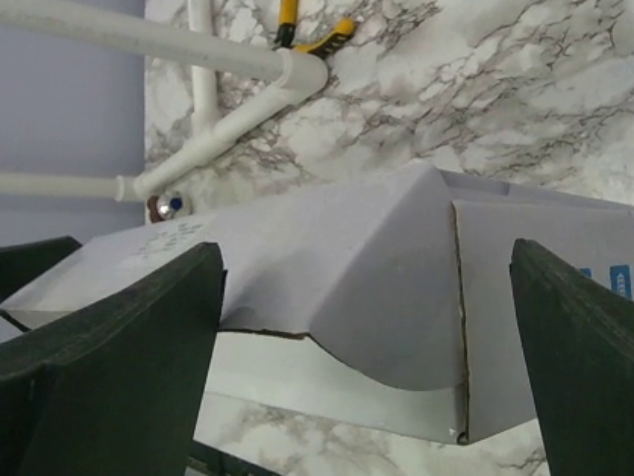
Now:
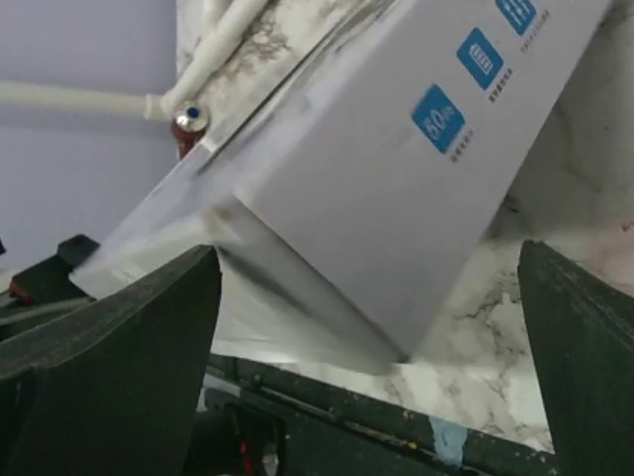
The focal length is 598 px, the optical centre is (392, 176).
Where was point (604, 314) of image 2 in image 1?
on the gripper
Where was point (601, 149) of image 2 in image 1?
out of view
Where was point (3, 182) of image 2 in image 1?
out of view
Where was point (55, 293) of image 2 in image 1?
hidden
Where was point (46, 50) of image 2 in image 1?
[3, 126]
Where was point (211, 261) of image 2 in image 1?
on the gripper
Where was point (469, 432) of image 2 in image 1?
out of view
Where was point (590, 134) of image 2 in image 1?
out of view
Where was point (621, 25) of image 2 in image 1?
out of view
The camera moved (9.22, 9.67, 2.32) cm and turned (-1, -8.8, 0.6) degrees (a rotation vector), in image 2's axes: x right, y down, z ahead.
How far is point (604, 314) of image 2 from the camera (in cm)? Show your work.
Same point in image 1: it moves with the camera, so can't triangulate
Depth by eye ≈ 9.4 cm
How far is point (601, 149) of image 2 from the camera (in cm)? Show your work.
Same point in image 1: out of view, so can't triangulate
Depth by eye ≈ 26.8 cm
